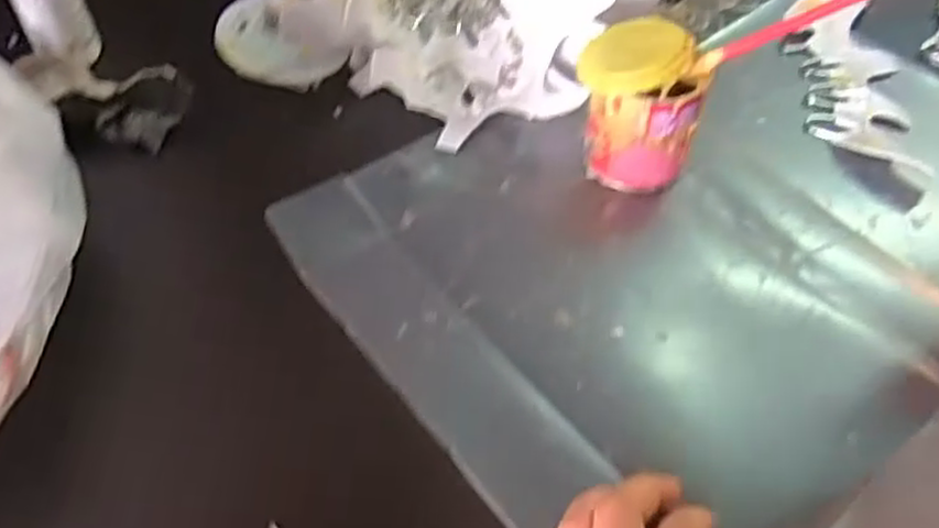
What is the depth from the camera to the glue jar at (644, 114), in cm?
49.0
